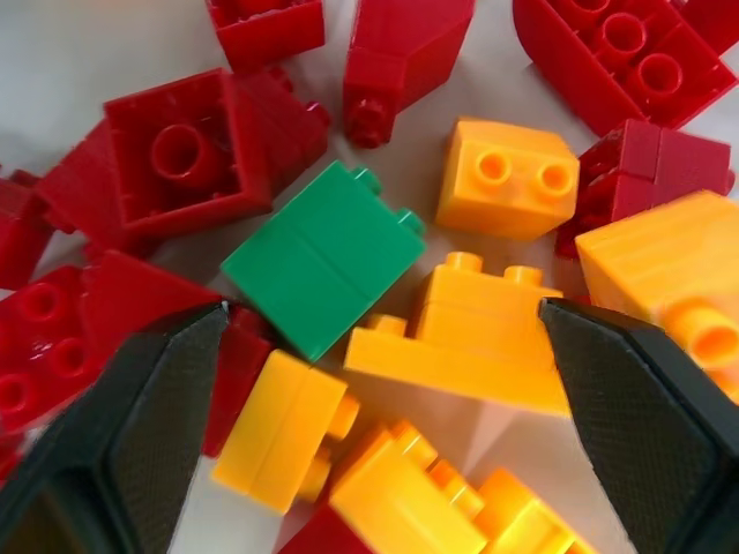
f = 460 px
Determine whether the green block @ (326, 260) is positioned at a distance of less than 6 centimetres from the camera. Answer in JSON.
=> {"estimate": false}
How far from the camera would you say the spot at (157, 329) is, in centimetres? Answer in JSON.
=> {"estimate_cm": 7.8}
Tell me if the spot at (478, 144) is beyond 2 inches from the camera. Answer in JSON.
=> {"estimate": true}
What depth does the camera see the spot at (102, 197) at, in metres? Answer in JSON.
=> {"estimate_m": 0.108}
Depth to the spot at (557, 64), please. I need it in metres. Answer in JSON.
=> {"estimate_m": 0.129}
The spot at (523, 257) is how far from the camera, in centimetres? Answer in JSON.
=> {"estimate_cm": 12.8}
